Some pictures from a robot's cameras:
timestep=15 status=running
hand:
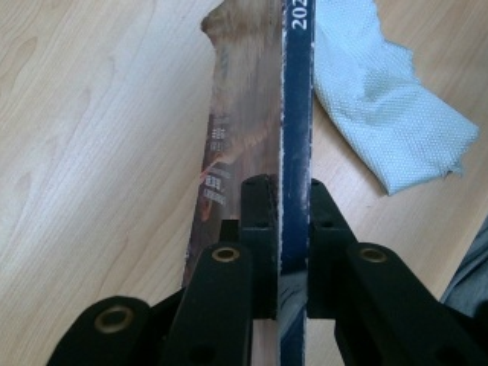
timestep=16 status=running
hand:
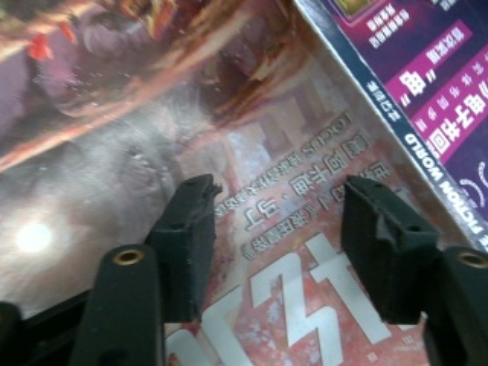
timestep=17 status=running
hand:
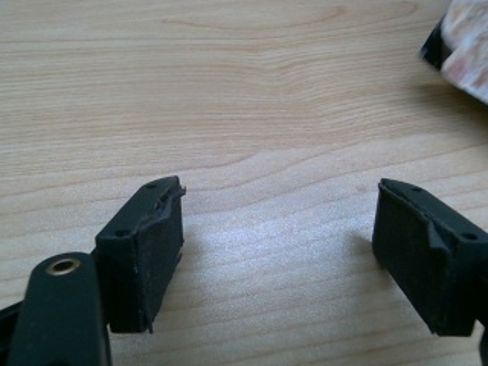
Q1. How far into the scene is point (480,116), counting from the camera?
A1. 0.135 m

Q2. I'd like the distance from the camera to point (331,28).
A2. 0.168 m

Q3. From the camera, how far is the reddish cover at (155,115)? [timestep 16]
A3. 0.126 m

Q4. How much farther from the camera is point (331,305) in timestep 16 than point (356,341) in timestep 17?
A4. 0.028 m

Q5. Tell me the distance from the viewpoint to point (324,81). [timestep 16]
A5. 0.140 m

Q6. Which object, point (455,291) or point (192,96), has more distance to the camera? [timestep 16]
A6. point (192,96)

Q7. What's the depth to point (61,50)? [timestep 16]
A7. 0.125 m

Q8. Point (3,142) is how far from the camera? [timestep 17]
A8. 0.129 m

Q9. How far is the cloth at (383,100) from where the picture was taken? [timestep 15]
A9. 0.274 m

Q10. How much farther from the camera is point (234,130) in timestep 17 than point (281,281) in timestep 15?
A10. 0.055 m

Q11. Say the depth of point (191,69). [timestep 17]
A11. 0.151 m

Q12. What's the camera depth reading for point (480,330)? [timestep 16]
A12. 0.050 m

